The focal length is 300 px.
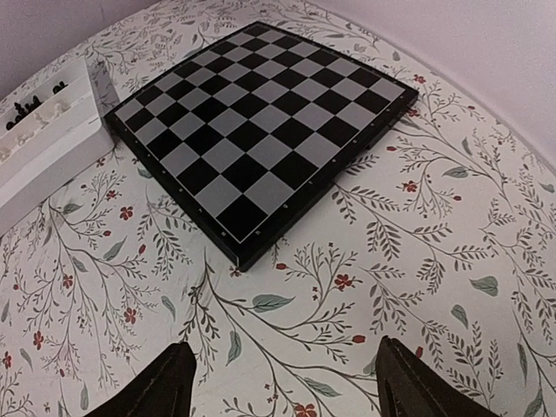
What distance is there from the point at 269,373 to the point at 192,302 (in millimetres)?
84

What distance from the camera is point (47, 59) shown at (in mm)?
519

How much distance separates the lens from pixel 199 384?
0.633 feet

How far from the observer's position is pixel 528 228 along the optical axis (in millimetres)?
229

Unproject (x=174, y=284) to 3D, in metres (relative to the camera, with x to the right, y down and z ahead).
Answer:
(-0.089, 0.066, 0.234)

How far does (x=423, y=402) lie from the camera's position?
2.38 inches

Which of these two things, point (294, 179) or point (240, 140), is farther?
point (240, 140)

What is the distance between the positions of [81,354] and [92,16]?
29.41 inches

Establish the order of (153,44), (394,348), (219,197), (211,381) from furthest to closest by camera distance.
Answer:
(153,44)
(219,197)
(211,381)
(394,348)

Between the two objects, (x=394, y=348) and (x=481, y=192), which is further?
(x=481, y=192)

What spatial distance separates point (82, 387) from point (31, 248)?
0.176 m

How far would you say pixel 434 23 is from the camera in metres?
0.322

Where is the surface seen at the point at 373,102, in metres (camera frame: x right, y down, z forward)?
(0.103, -0.114, 0.298)

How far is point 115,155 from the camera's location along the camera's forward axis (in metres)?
0.314

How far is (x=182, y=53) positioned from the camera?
0.412m

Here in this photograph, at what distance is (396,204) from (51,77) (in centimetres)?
57.3

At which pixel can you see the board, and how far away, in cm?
[261, 126], 29.0 cm

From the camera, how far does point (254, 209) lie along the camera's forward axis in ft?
0.800
